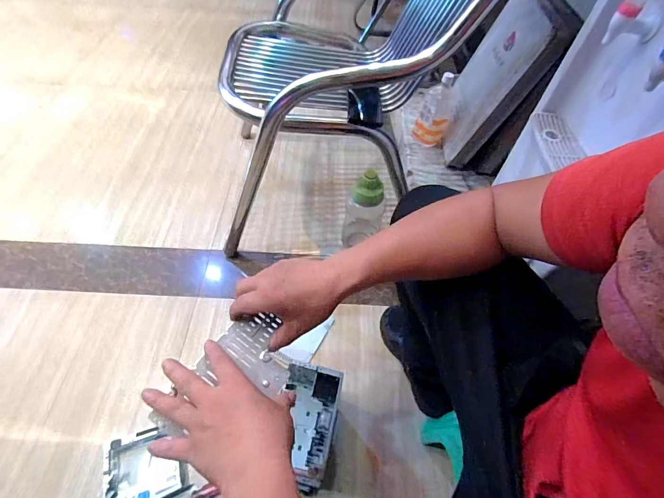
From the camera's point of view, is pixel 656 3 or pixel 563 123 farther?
pixel 563 123

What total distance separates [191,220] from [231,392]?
845 millimetres

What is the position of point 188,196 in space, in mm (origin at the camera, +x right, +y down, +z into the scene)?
(-458, -168, 1117)

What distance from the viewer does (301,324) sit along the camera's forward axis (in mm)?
400

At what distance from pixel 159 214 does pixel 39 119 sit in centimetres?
77.3

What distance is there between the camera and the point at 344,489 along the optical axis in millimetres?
682

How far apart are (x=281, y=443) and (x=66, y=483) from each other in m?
0.73

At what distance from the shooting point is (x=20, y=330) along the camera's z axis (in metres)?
0.88

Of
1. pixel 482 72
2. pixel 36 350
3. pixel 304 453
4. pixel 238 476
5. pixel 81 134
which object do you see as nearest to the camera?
pixel 238 476

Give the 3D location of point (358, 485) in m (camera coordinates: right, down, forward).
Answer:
(0.053, 0.465, 0.689)

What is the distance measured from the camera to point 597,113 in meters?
0.53

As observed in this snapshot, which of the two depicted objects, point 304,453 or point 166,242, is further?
point 166,242

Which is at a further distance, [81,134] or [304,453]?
[81,134]

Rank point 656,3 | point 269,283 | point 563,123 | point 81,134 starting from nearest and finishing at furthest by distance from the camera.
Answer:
point 269,283 < point 656,3 < point 563,123 < point 81,134

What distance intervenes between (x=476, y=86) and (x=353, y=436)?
1.05m

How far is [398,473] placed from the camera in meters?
0.70

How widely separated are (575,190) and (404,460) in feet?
2.09

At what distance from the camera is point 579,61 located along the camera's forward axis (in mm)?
547

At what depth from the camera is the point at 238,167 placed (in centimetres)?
120.8

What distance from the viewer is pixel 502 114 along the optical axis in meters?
0.96

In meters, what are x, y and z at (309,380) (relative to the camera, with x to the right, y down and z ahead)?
(-0.049, 0.285, 0.757)

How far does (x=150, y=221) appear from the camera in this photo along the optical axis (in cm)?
104.6
